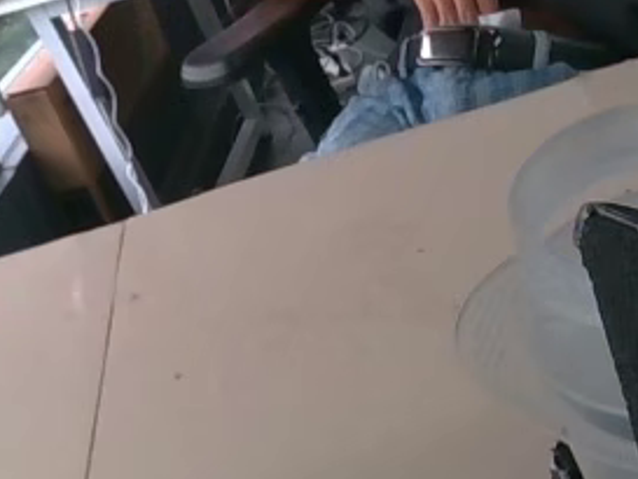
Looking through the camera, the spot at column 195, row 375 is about 18.7 in away.
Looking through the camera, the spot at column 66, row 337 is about 20.8 in away.
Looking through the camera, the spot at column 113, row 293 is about 21.9 in away.
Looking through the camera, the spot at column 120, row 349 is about 20.0 in away.
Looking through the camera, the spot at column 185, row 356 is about 19.2 in away.
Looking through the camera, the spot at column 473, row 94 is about 37.3 in away.
